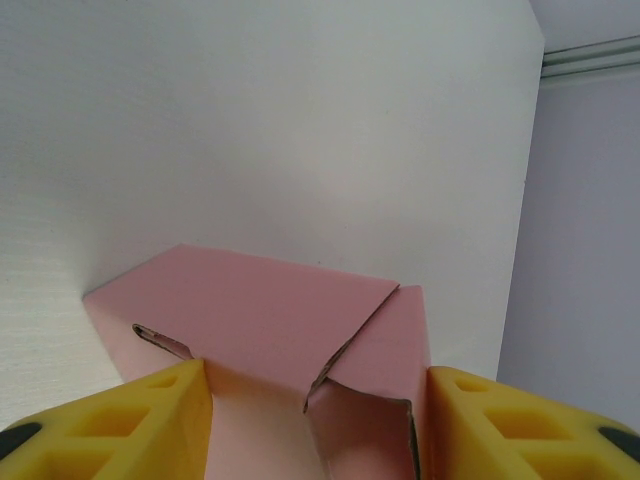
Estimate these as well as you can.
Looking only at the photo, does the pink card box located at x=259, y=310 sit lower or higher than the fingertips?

higher

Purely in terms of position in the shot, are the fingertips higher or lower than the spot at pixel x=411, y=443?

higher

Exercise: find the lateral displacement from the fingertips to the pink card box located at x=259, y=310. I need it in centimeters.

1.7 centimeters left

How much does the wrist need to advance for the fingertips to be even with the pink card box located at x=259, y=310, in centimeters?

1.5 centimeters

